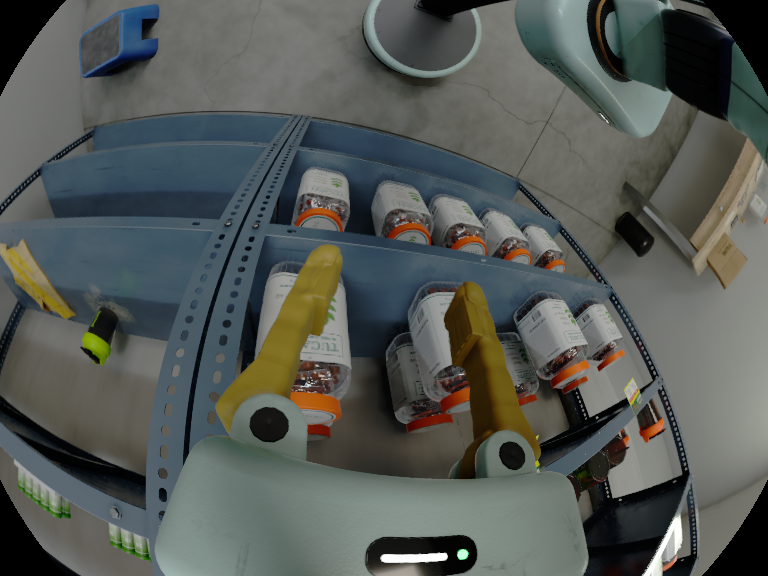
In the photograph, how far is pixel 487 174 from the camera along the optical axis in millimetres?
1190

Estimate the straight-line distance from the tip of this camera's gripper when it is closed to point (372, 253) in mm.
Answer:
304

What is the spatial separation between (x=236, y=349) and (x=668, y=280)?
293.4 centimetres

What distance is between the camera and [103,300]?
14.90 inches

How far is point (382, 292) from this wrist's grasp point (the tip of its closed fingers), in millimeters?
380

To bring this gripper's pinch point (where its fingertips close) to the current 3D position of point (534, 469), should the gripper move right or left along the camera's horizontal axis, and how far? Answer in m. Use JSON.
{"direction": "right", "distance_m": 0.036}

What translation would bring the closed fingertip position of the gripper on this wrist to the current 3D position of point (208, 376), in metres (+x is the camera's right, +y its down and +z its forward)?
(-0.182, 0.088, 0.072)

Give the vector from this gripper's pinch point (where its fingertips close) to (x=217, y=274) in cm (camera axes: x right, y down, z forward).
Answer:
(-22.4, -1.8, 15.3)

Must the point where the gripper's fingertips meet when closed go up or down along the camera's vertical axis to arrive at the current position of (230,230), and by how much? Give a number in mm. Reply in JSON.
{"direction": "up", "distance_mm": 90}

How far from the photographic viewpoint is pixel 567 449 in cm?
42.6

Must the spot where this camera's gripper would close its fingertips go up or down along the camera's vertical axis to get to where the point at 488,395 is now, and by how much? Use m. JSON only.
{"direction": "down", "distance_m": 0.037}

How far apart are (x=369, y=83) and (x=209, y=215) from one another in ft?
2.697

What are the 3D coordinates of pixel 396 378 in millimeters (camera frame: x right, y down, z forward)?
(30, 220, 603)

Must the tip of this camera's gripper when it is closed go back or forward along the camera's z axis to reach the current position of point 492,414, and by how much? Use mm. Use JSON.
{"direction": "back", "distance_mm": 62}

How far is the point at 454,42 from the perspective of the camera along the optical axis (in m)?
0.596

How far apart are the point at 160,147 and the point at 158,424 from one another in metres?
0.793

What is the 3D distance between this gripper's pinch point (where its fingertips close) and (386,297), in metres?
0.394

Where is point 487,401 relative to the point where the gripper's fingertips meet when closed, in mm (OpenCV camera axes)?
(30, 39, -56)

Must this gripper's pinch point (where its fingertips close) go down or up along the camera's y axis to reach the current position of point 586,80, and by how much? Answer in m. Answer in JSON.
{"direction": "up", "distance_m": 0.215}

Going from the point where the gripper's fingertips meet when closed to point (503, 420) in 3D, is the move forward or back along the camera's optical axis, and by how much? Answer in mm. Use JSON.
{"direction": "back", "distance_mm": 67}
